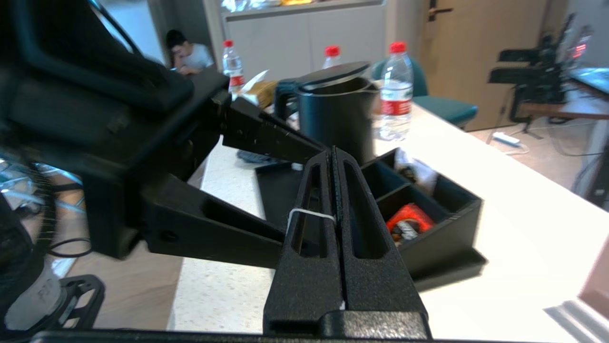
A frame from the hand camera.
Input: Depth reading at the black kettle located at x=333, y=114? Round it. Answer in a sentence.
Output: The black kettle located at x=333, y=114 sits 46 centimeters from the camera.
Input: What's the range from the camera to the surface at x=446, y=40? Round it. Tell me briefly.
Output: The surface at x=446, y=40 sits 241 centimeters from the camera.
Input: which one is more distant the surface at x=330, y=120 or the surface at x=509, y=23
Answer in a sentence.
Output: Of the surface at x=330, y=120 and the surface at x=509, y=23, the one farther from the camera is the surface at x=509, y=23.
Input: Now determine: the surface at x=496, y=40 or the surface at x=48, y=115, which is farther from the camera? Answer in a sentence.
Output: In this photo, of the surface at x=496, y=40 and the surface at x=48, y=115, the more distant one is the surface at x=496, y=40.
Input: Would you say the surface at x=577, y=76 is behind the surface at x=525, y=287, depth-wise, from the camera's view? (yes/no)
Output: Yes.
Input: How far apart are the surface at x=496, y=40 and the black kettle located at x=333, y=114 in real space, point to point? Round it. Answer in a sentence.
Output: A straight line from the surface at x=496, y=40 to the black kettle located at x=333, y=114 would be 268 centimeters long.
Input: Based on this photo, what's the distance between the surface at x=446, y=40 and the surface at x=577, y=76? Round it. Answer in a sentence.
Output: A string stretched from the surface at x=446, y=40 to the surface at x=577, y=76 would measure 151 centimeters.
